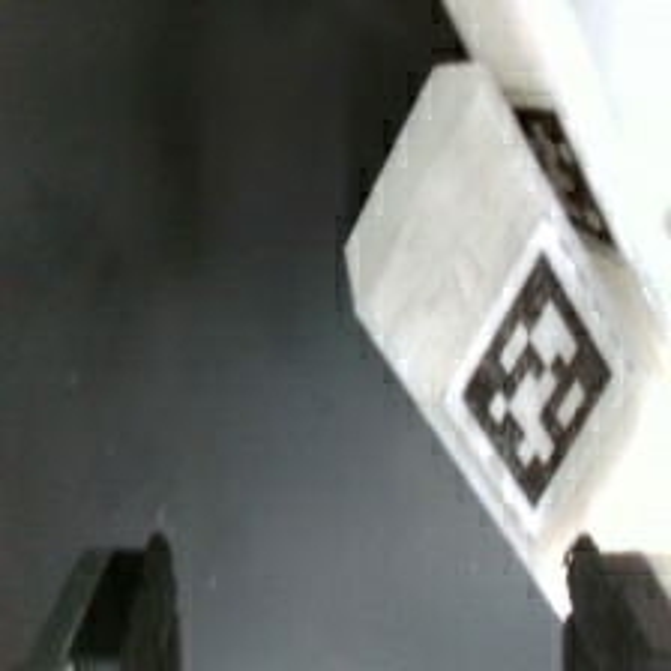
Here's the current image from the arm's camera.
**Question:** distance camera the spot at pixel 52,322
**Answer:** It's about 4.2 inches away.

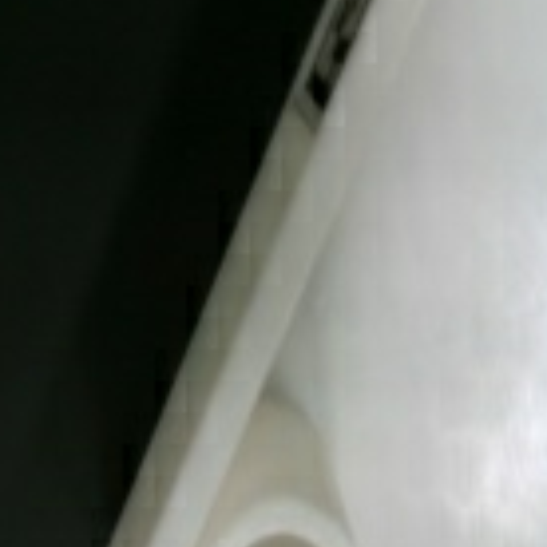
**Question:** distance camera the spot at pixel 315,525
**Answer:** It's about 4.4 inches away.

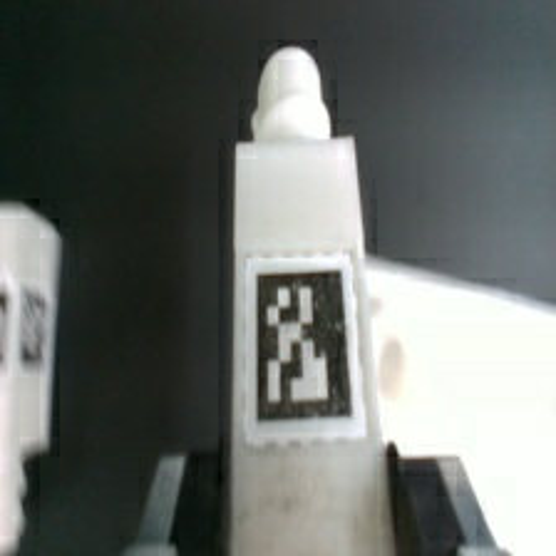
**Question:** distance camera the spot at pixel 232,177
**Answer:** It's about 8.2 inches away.

